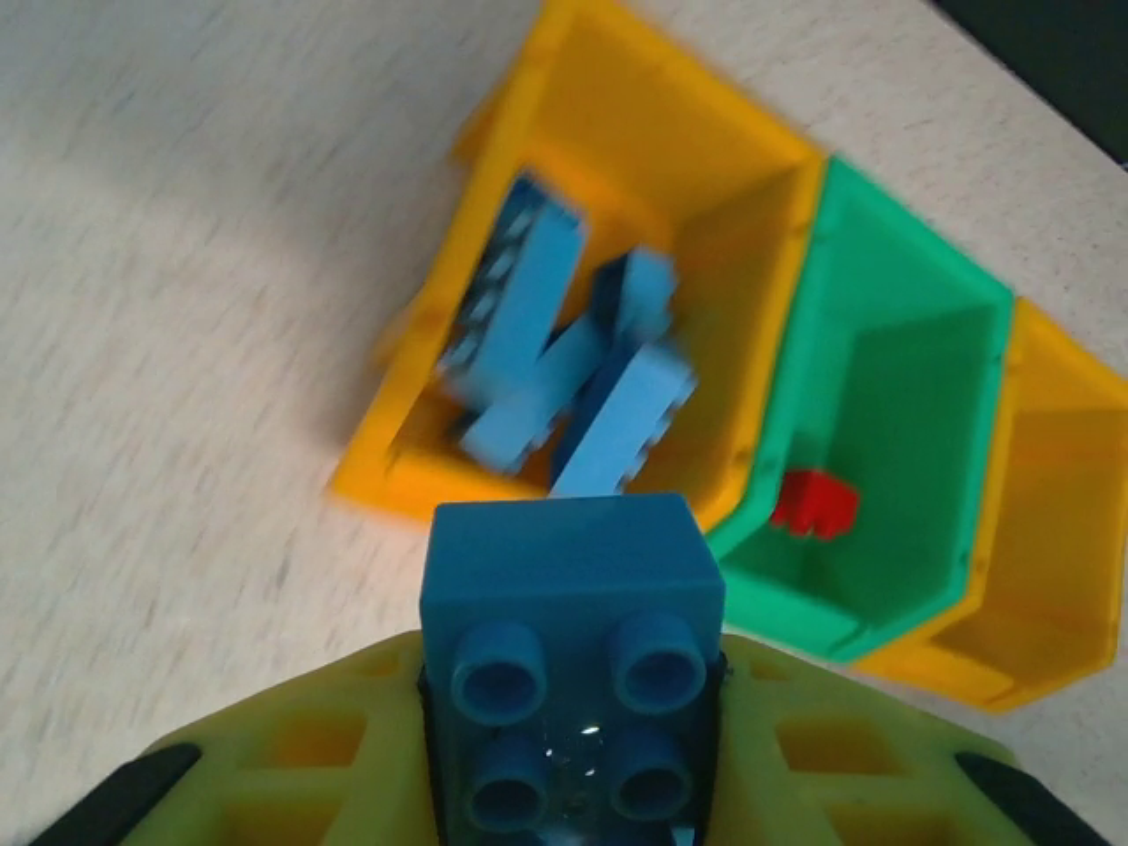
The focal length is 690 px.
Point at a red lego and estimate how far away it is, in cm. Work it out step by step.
Location: (816, 503)
Endpoints: (807, 535), (827, 474)
Span in the image = √((827 − 807)² + (535 − 474)²) = 64 px
Real span ≈ 2.9 cm
Distance = focal length × real span ÷ span in the image = 690 × 2.9 ÷ 64 = 31.3 cm
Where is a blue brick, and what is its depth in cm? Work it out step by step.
Location: (570, 612)
Endpoints: (425, 679), (720, 666)
Span in the image = √((720 − 425)² + (679 − 666)²) = 295 px
Real span ≈ 3.3 cm
Distance = focal length × real span ÷ span in the image = 690 × 3.3 ÷ 295 = 7.7 cm
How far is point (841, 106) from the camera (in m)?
0.374
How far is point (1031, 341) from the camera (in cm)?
31.7
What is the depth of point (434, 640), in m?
0.071
